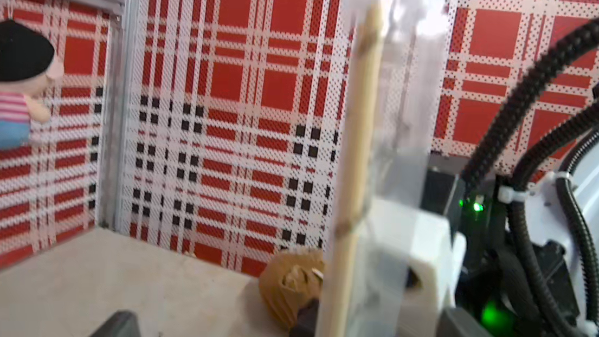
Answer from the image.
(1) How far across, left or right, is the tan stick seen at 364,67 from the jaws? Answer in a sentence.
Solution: The arm's lateral step to align the jaws with the tan stick seen at 364,67 is 16 millimeters to the right.
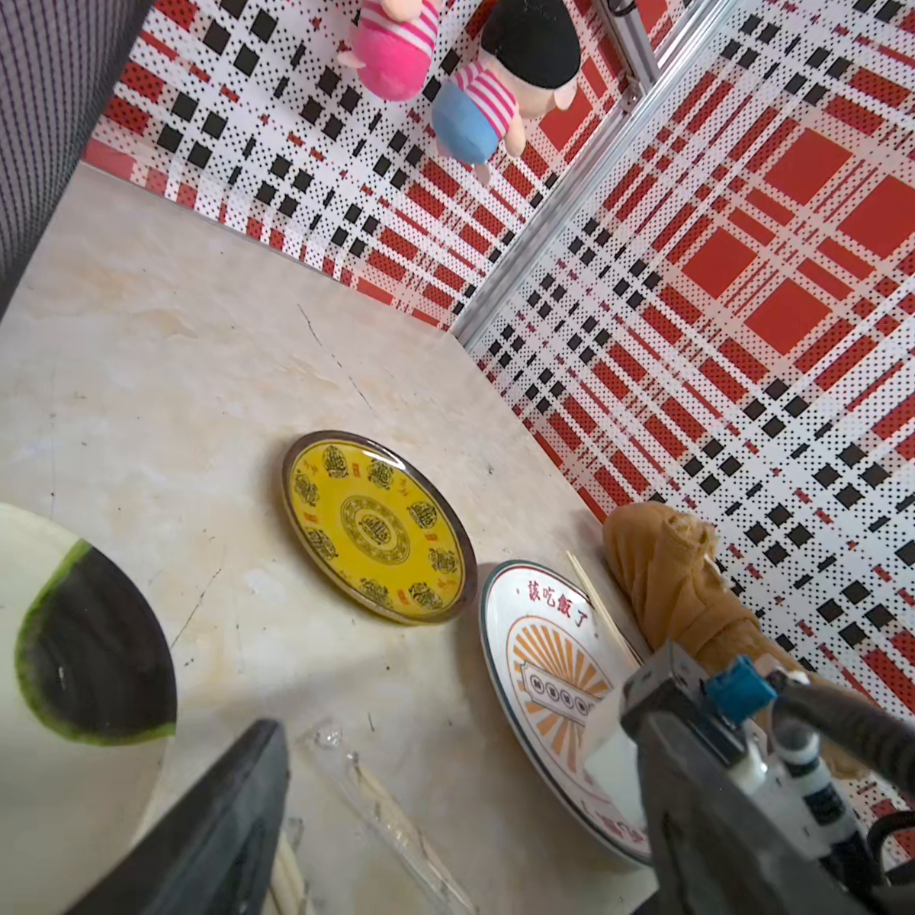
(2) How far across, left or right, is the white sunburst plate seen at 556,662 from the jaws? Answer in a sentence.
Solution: The arm's lateral step to align the jaws with the white sunburst plate seen at 556,662 is 70 millimeters to the right.
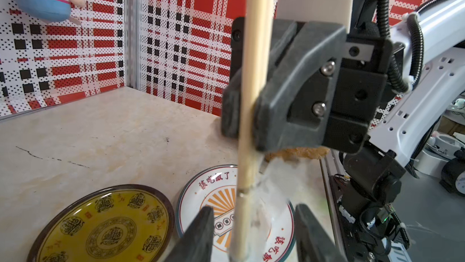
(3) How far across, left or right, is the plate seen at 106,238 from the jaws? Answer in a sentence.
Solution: The arm's lateral step to align the jaws with the plate seen at 106,238 is 194 millimeters to the left.
